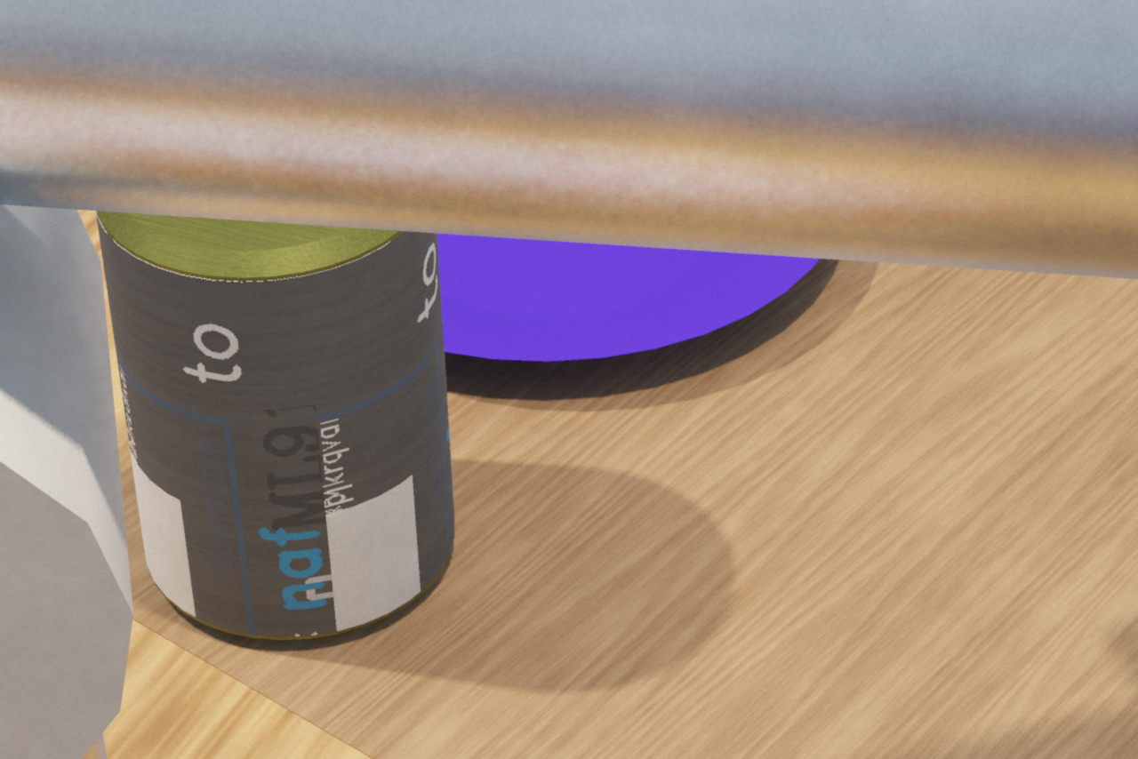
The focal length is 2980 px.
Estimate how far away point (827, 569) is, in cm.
70.5
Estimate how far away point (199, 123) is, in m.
0.425
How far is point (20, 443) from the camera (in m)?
0.429
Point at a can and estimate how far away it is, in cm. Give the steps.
Location: (283, 417)
Opposite edges: (127, 430), (447, 410)
Apparent size = √((447 - 127)² + (430 - 410)²) = 321 px
True size ≈ 7.2 cm
Distance from the camera = focal length · true size / apparent size = 2980 · 7.2 / 321 = 66.8 cm
